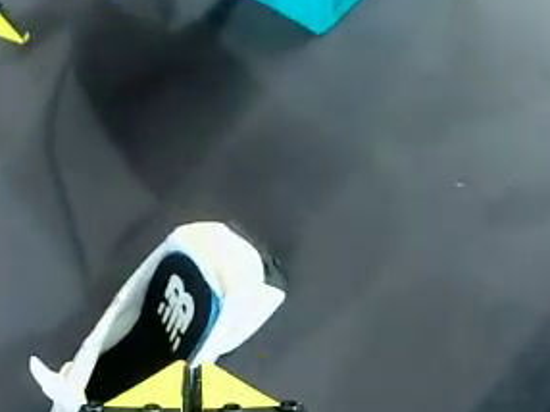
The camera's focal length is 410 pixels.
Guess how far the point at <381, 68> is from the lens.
The estimated depth of the point at <381, 68> from the camera is 378 mm.

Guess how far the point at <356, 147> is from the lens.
The estimated depth of the point at <356, 147> from the camera is 361 mm.

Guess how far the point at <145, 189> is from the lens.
The estimated depth of the point at <145, 189> from the camera is 378 mm.

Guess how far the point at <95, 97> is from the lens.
The estimated depth of the point at <95, 97> from the camera is 417 mm.

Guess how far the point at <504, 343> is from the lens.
The estimated depth of the point at <504, 343> from the camera is 301 mm.

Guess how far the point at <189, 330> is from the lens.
The estimated depth of the point at <189, 330> from the camera is 261 mm.

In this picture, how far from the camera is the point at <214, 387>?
In camera coordinates, the point at <214, 387> has a depth of 96 mm.

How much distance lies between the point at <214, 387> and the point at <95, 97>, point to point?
The actual distance between the point at <214, 387> and the point at <95, 97> is close to 410 mm.

